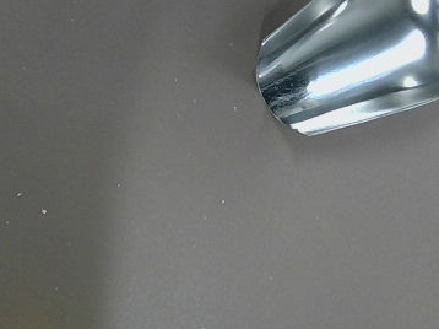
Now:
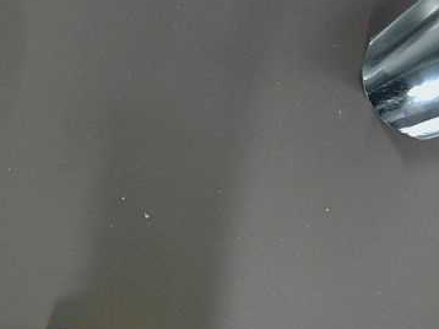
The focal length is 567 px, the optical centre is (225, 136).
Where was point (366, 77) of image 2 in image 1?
[260, 75]
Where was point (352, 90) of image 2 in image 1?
[246, 87]
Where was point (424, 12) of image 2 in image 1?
[316, 13]
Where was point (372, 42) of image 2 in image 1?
[265, 42]
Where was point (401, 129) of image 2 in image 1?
[292, 125]
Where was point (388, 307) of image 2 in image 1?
[279, 292]
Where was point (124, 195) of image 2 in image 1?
[20, 191]
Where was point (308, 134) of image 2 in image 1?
[205, 129]
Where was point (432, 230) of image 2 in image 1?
[319, 218]
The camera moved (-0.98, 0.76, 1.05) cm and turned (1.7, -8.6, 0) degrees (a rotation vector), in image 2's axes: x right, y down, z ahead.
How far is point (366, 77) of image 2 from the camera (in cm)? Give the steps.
Match in image 1: (260, 75)
Lens distortion: small
Without the rotation = (260, 75) rotated by (-1.7, 8.6, 0) degrees = (347, 91)
Disparity in x = 347 - 366 = -19 px
Pixels from centre = 347 - 225 = 122 px
Depth = (focal length · move right - pixels from centre · move ahead) / disparity = (567 · (-0.98) - 122 · 1.05) / (-19) = (-555.66 - 128.1) / (-19) = -683.76 / (-19) = 36.0 cm
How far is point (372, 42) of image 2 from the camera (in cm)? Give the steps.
Match in image 1: (265, 42)
Lens distortion: small
Without the rotation = (265, 42) rotated by (-1.7, 8.6, 0) degrees = (352, 57)
Disparity in x = 352 - 372 = -20 px
Pixels from centre = 352 - 225 = 127 px
Depth = (focal length · move right - pixels from centre · move ahead) / disparity = (567 · (-0.98) - 127 · 1.05) / (-20) = (-555.66 - 133.35) / (-20) = -689.01 / (-20) = 34.5 cm
